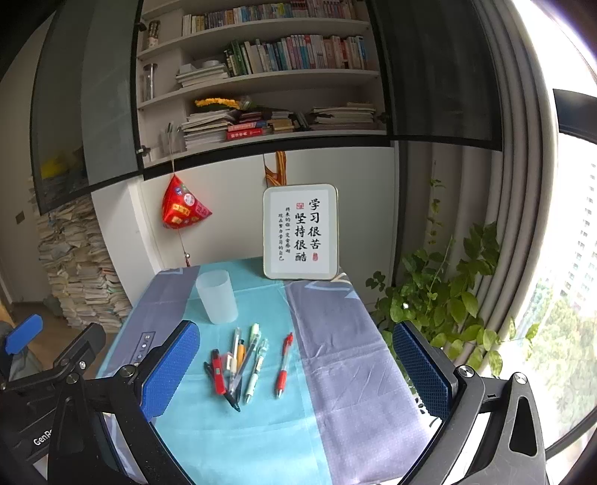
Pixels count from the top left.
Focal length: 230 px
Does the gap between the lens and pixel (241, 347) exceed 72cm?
no
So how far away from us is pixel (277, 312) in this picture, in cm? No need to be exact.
47cm, roughly.
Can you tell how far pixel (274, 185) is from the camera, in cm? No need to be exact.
That's 81cm.
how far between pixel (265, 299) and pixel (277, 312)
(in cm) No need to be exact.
Roughly 6cm in a straight line.
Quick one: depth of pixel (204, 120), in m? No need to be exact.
Close to 0.73m.
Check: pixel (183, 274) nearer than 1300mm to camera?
yes
